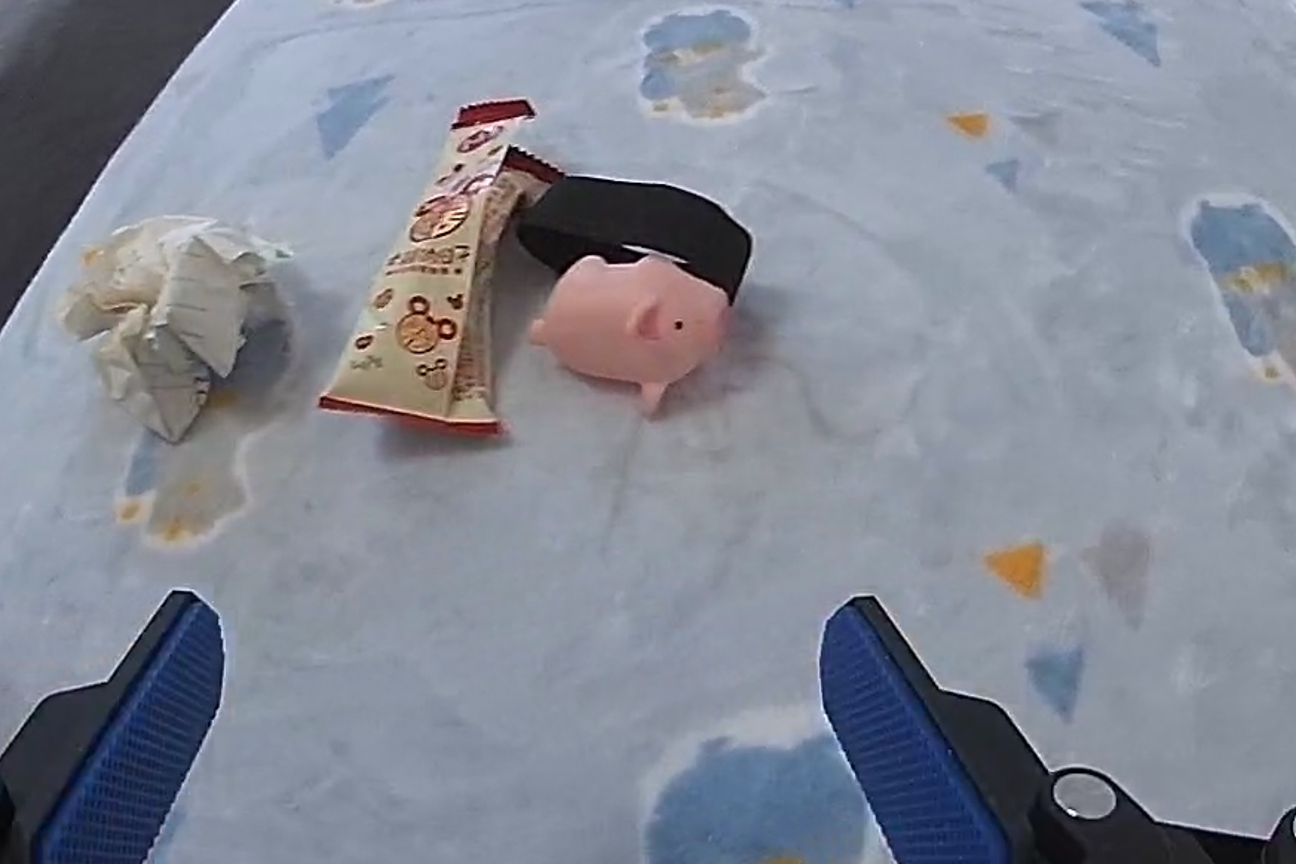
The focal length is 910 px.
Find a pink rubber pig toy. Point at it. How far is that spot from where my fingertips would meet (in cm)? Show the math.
Where the fingertips would meet: at (532, 617), depth ≈ 12.9 cm
Pink rubber pig toy: at (642, 319), depth ≈ 22.2 cm
Forward = object depth - fingertip depth = 22.2 - 12.9 = 9.3 cm
Right of the fingertips ≈ 2.7 cm
Down from the fingertips ≈ -4.8 cm
Total distance = √(forward² + right² + down²) = √(9.3² + 2.7² + (-4.8)²) = 10.8 cm
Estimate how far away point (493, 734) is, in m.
0.191
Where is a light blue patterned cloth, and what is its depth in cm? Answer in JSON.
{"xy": [1170, 340], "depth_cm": 21.5}
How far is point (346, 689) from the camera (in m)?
0.204
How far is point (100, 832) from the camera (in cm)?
7.5
